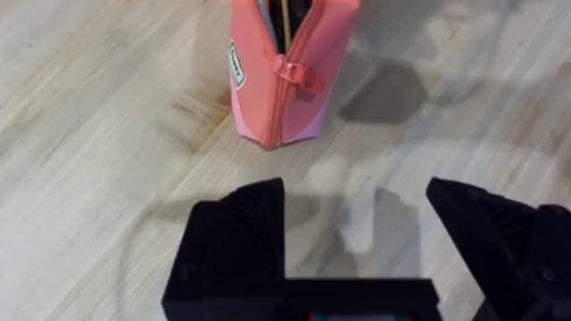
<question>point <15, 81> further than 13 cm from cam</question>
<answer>Yep.</answer>
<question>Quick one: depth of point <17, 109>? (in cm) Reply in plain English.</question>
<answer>The depth is 28.4 cm.</answer>
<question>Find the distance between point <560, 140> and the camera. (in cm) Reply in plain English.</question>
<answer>Its depth is about 33.1 cm.</answer>
